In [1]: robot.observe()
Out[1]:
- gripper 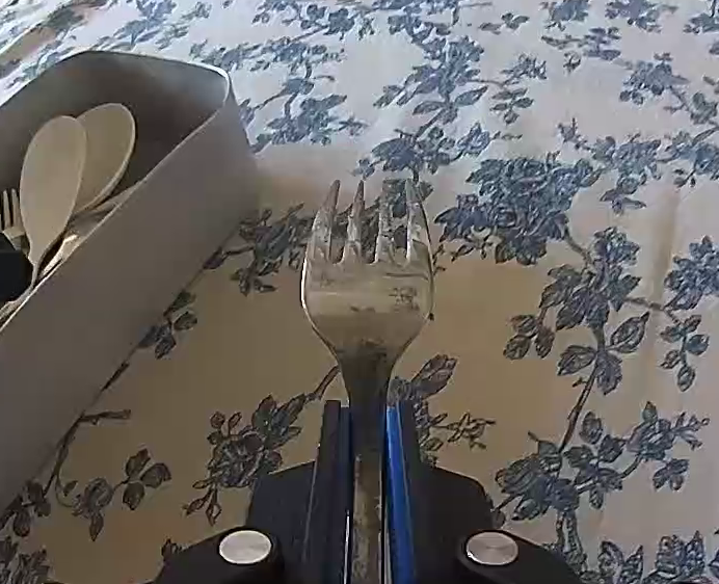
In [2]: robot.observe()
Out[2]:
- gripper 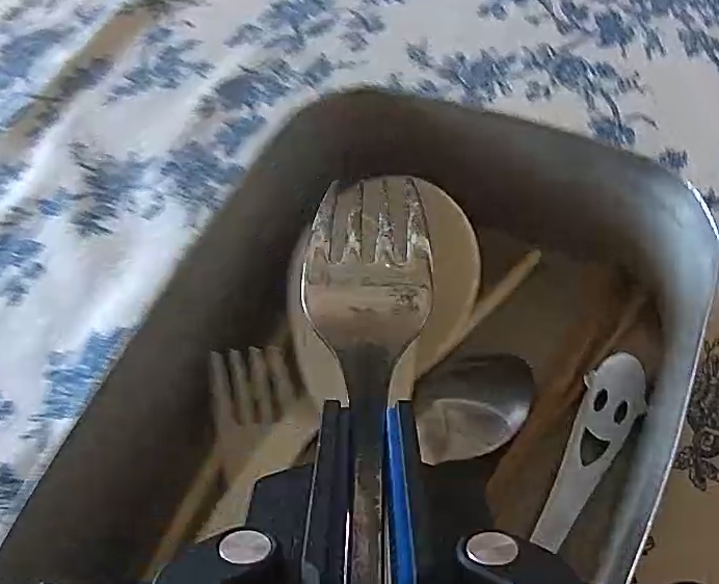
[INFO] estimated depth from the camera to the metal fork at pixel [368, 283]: 0.131 m
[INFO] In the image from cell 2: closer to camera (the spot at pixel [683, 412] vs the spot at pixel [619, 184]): the spot at pixel [683, 412]
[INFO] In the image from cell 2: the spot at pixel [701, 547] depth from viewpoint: 0.148 m
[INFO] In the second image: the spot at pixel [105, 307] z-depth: 0.220 m
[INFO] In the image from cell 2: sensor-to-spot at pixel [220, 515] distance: 0.171 m
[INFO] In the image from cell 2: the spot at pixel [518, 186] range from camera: 0.181 m
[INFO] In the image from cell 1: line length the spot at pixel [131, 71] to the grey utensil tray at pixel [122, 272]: 0.121 m
